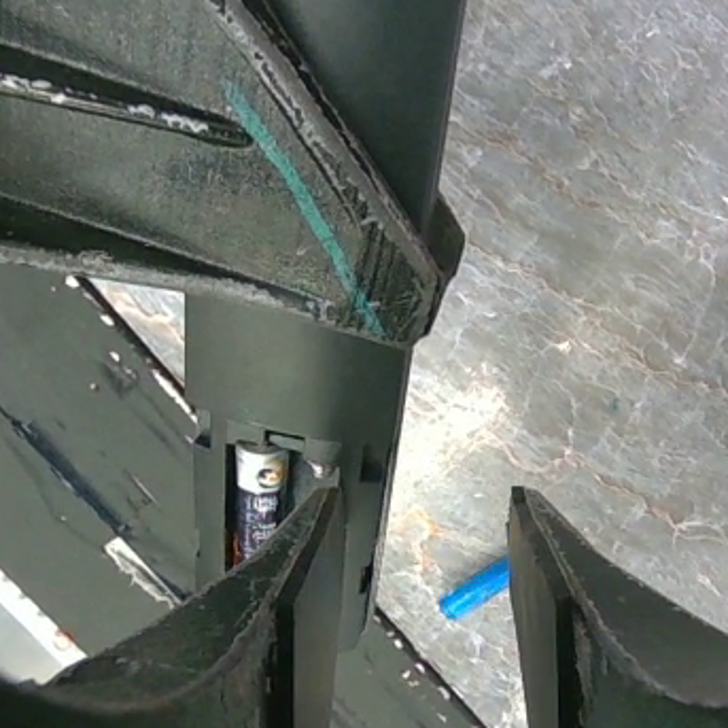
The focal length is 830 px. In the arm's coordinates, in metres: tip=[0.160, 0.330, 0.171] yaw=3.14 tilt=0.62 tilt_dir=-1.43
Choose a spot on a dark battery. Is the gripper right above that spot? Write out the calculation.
Dark battery: at (262, 465)
Where the gripper would land: (468, 337)
Error right in the picture ≈ -0.028 m
Error up in the picture ≈ 0.008 m, after correcting for the viewing angle (in raw pixels, the point is below the landing spot)
Picture right, in the arm's axes = (cos(yaw), sin(yaw)) = (cos(3.14), sin(3.14)) = (-1.000, 0.002)
Picture up, in the arm's axes = (-sin(yaw), cos(yaw)) = (-0.002, -1.000)
Move = error right * picture right + error up * picture up = -0.028 * (-1.000, 0.002) + 0.008 * (-0.002, -1.000) = (0.028, -0.008) m
New position = tip + move = (0.160, 0.330) + (0.028, -0.008) = (0.188, 0.322) m
Distance to move = sqrt(0.028^2 + (-0.008)^2) = 0.029 m
Lined up (within 0.02 m)? 0.029 >= 0.02, so no
